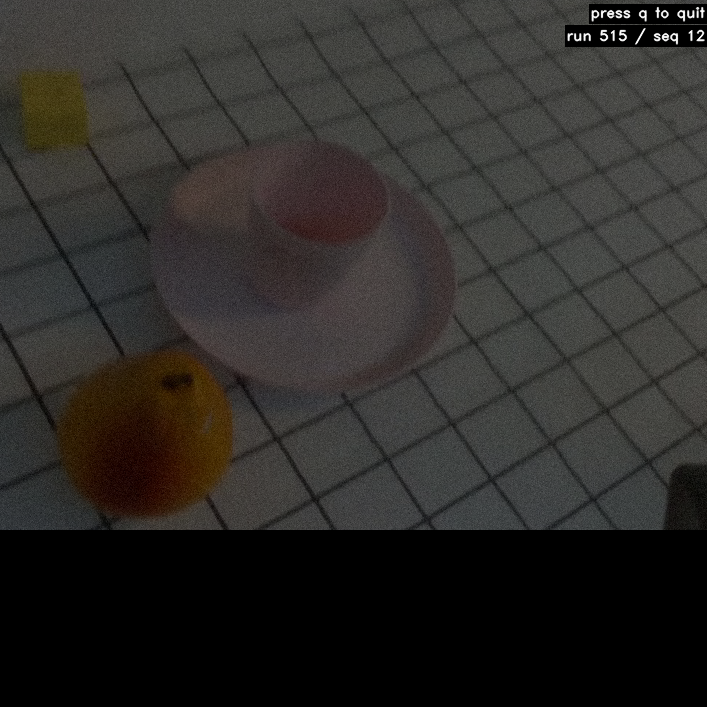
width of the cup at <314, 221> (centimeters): 7
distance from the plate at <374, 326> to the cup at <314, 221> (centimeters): 7
